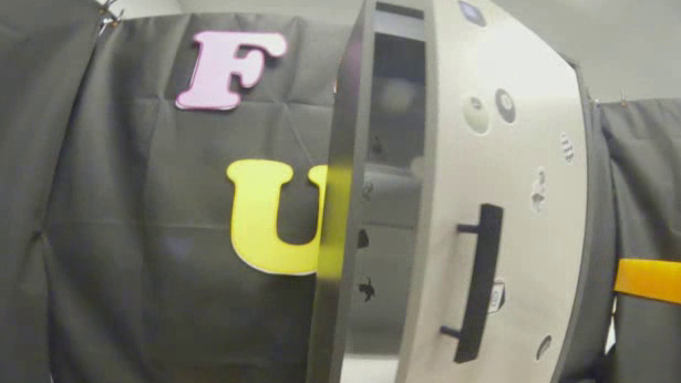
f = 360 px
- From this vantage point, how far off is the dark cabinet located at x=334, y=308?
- 0.458 metres
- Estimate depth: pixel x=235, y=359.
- 0.862 metres
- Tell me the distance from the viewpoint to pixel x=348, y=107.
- 0.569 metres
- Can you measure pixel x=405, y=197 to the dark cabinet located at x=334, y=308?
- 0.426 metres
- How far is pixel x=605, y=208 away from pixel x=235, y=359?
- 1.476 metres
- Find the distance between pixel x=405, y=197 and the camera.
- 0.816 metres
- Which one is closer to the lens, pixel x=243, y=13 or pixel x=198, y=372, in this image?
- pixel x=198, y=372
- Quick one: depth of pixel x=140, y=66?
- 0.988 metres
